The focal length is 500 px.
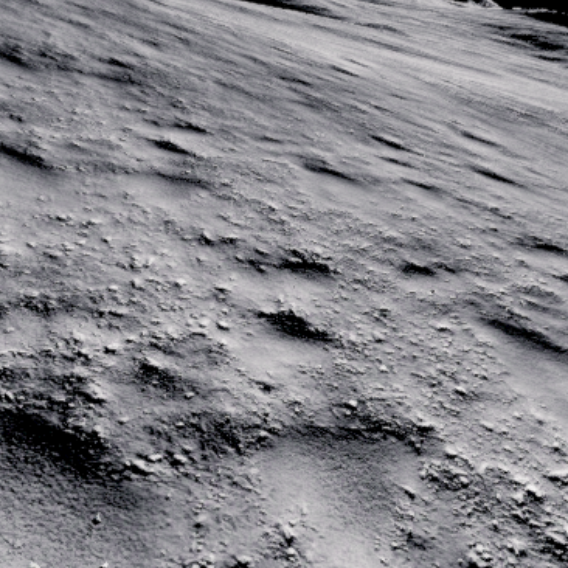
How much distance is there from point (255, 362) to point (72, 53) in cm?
877

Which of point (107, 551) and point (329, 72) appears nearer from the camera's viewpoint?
point (107, 551)

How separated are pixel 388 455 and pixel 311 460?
0.52 metres

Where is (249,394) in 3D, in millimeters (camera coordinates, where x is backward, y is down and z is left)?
(-3446, 745, 224)

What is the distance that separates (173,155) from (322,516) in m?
5.34

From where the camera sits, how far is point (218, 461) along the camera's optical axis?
2.97 m

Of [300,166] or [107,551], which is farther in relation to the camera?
[300,166]

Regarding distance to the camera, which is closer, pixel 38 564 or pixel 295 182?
pixel 38 564

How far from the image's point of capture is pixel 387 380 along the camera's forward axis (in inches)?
150

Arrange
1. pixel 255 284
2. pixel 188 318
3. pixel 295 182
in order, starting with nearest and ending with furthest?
pixel 188 318, pixel 255 284, pixel 295 182

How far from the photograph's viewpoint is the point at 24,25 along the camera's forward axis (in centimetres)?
1056

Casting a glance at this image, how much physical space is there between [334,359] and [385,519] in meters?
1.32

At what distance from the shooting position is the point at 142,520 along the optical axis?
2.61 m

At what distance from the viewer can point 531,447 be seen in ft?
11.4

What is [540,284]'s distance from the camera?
19.0 feet

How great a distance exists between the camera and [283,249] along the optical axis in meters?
5.27

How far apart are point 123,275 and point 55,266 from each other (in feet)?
1.74

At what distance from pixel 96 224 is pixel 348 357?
2.76 meters

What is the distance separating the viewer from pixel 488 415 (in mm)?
3674

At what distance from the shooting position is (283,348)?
3.92 metres

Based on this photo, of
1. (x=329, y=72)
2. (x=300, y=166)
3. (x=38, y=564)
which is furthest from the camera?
(x=329, y=72)

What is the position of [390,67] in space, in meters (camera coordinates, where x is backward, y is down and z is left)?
(-19.55, -8.85, -4.36)

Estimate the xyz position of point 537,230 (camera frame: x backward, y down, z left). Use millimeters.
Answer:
(-7435, -846, -3989)
